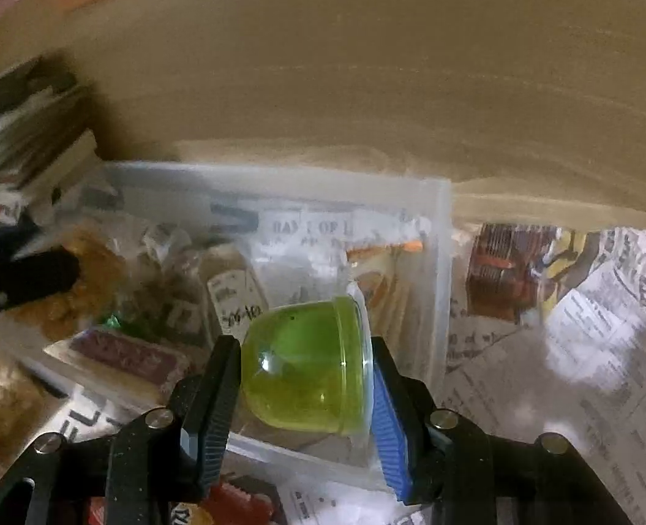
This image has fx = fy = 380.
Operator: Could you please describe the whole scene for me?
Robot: A black gripper with blue padding on one jaw is holding a small translucent green cup, which looks like a jelly cup, above a clear plastic bin. The bin holds several packaged items in clear wrappers, and printed newspaper is spread around it. A plain brown surface, resembling wood or cardboard, rises behind everything.
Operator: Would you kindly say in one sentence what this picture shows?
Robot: A gripper holds a green, see-through cup over a clear plastic container of wrapped items, with newspaper lying around it.
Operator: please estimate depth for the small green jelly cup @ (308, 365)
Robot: 0.108 m
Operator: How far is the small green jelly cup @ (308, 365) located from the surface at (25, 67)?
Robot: 0.339 m
